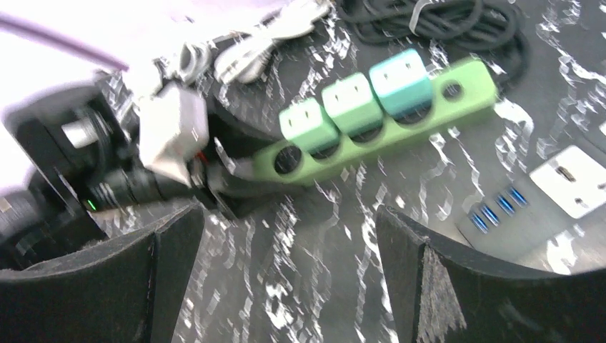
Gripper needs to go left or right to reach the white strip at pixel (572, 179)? Pretty sure it's right.
